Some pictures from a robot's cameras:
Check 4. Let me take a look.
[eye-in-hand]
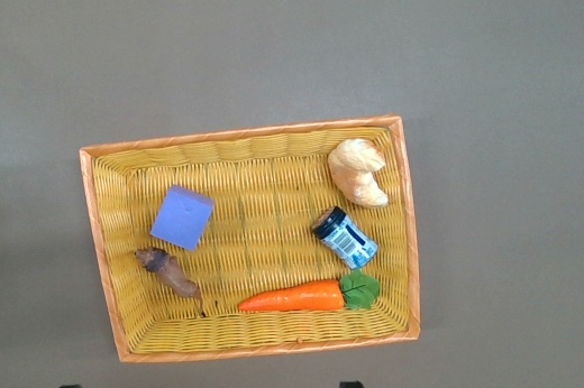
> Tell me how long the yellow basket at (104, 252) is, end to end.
15.5 inches.
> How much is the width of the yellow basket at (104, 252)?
11.1 inches.
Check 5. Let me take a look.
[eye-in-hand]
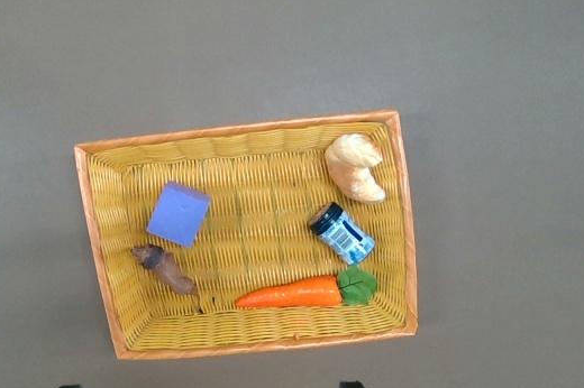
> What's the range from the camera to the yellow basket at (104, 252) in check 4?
21.3 inches.
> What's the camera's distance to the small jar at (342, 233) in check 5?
21.5 inches.
